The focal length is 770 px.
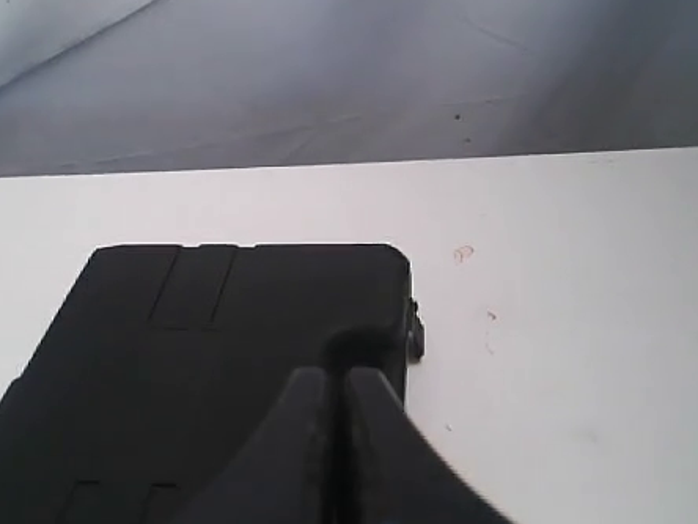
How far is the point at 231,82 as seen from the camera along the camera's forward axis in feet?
3.129

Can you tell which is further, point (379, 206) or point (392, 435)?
point (379, 206)

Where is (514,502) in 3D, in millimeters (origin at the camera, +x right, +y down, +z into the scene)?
(88, 127, 418)

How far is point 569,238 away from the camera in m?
0.591

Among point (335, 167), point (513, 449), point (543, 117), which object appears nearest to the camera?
point (513, 449)

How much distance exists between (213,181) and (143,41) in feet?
1.077

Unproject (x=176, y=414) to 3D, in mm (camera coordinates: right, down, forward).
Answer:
(-90, 80, 404)

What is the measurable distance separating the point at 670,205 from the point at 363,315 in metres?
0.300

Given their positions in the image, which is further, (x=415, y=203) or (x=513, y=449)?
(x=415, y=203)

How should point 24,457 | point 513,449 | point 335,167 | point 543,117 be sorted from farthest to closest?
point 543,117
point 335,167
point 513,449
point 24,457

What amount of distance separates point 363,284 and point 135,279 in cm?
14.7

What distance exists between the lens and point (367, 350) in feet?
1.474

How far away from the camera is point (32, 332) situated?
1.779ft

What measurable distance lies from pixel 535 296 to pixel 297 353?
0.195 m

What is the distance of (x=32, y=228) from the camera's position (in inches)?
25.33

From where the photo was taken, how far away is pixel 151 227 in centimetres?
63.6

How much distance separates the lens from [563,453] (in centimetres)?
44.1

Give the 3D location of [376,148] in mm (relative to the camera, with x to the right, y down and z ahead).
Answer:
(36, -149, 1015)

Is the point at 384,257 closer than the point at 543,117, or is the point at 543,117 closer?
the point at 384,257

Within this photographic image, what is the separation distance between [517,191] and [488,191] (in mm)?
24

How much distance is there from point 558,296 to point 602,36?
499 mm

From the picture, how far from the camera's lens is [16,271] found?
598 millimetres

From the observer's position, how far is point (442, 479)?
0.277 ft
